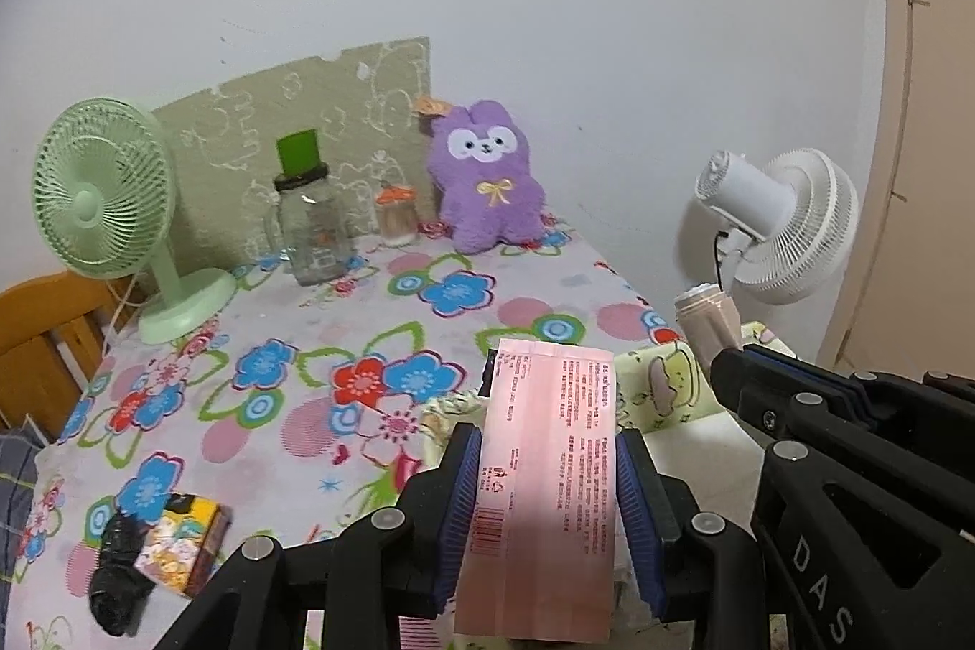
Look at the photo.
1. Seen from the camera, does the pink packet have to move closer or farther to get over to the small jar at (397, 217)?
farther
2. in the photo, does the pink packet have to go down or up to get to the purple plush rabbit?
up
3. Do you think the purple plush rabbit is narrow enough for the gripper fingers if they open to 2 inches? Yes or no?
no
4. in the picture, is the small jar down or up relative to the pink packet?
up
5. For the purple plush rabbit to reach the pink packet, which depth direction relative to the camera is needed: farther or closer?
closer
